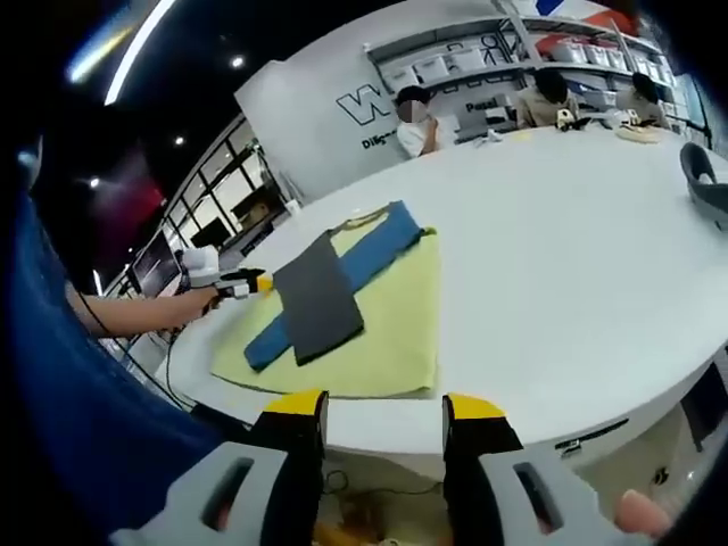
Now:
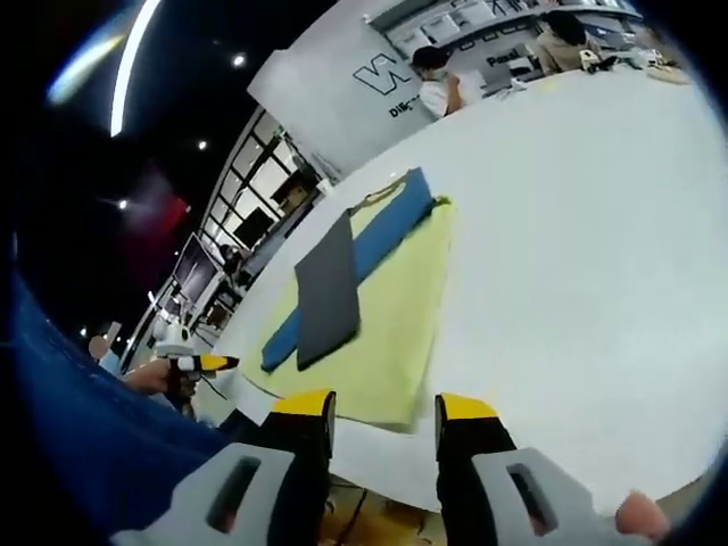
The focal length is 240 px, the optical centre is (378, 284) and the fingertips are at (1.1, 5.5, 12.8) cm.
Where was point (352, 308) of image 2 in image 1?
[351, 311]
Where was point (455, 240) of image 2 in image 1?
[443, 261]
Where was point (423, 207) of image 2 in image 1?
[412, 235]
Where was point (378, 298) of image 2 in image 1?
[377, 305]
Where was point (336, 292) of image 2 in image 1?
[328, 299]
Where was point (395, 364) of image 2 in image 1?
[405, 359]
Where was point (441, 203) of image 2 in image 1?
[429, 233]
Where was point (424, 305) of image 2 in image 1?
[427, 312]
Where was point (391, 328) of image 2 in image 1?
[396, 329]
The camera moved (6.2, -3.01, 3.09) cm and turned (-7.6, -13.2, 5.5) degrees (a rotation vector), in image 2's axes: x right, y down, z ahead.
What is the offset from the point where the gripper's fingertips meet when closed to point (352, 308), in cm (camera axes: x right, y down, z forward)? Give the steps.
Match in image 1: (351, 311)
Lens distortion: small
Without the rotation = (351, 311) rotated by (7.6, 13.2, -5.5) degrees = (408, 279)
Parallax in x = 408 - 352 = 56 px
Pixels from centre = 408 - 378 = 30 px
Depth = (focal length * move right - pixels from centre * move ahead) / parallax = (240 * 6.2 - 30 * 3.09) / 56 = (1488 - 92.7) / 56 = 1395.3 / 56 = 24.9 cm
Right of the camera = (x - centre x) * depth / focal length = (352 - 378) * 24.9 / 240 = -2.7 cm
Down from the camera = (y - centre y) * depth / focal length = (308 - 284) * 24.9 / 240 = 2.5 cm
From the fingertips = (right, down, depth) - fingertips = (-2.7, 2.5, 24.9) - (1.1, 5.5, 12.8) = (-3.8, -3.0, 12.1) cm
Would the fingertips close on that exact spot? no
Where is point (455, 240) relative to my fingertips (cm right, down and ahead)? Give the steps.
Match in image 1: (443, 261)
Lens distortion: small
Without the rotation = (443, 261) rotated by (7.6, 13.2, -5.5) degrees = (506, 214)
Parallax in x = 506 - 455 = 51 px
Pixels from centre = 506 - 378 = 128 px
Depth = (focal length * move right - pixels from centre * move ahead) / parallax = (240 * 6.2 - 128 * 3.09) / 51 = (1488 - 395.52) / 51 = 1092.48 / 51 = 21.4 cm
Right of the camera ≈ 7.2 cm
Down from the camera ≈ -4.1 cm
From the fingertips = (right, down, depth) - fingertips = (7.2, -4.1, 21.4) - (1.1, 5.5, 12.8) = (6.1, -9.6, 8.6) cm
Would the fingertips close on that exact spot? no
